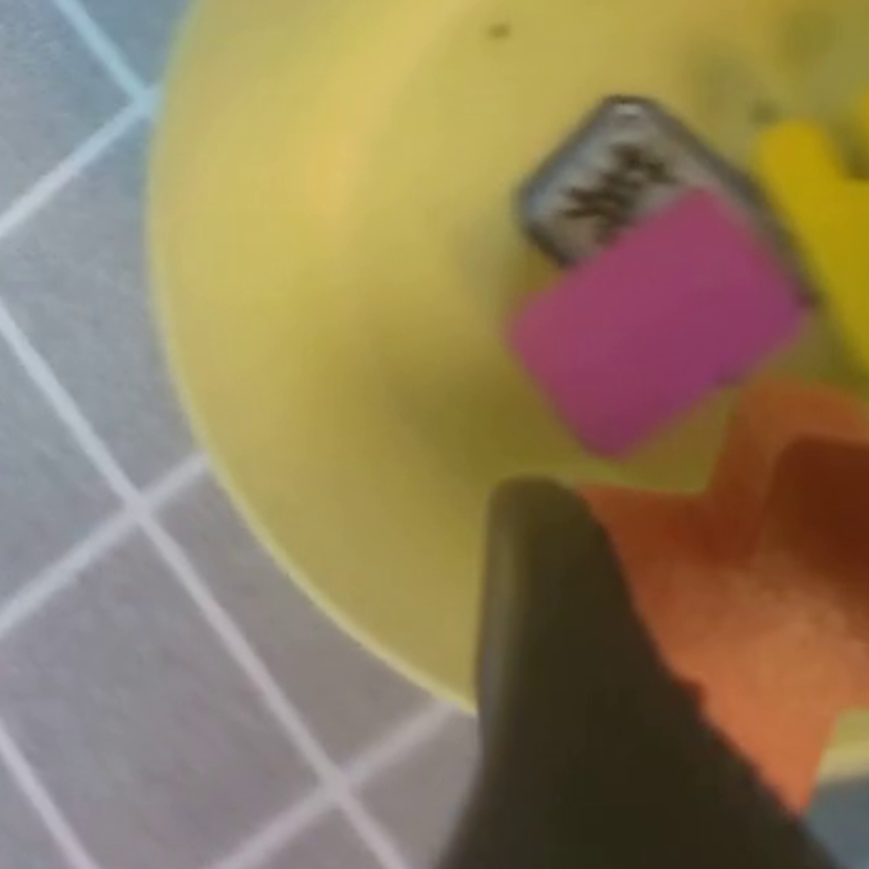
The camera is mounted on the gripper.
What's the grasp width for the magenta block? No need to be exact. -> 23 millimetres
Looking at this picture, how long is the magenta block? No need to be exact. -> 35 millimetres
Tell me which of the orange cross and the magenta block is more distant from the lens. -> the magenta block
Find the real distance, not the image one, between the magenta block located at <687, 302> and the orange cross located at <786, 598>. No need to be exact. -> 84 millimetres
